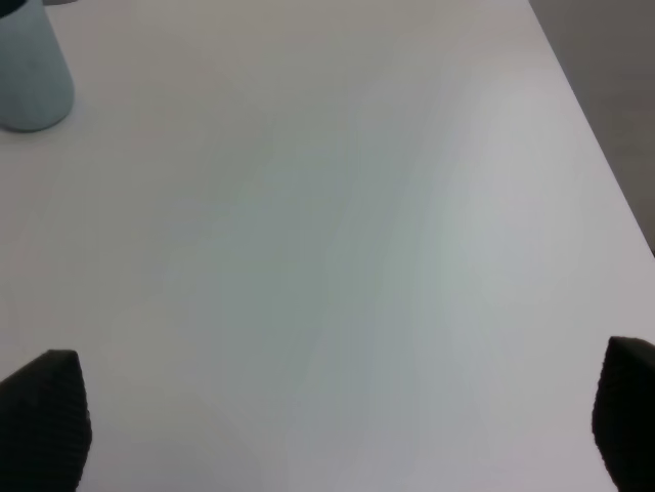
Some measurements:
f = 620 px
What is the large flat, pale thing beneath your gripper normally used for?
It looks like a tabletop, which is used for placing and working on things.
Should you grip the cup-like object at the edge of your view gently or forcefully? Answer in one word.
Gently
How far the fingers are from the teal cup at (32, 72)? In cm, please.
42.6
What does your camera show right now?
My two black gripper fingers are over a mostly empty pale tabletop, with a grey-blue cup-like object partly in view at the top left and a grey floor at the right.
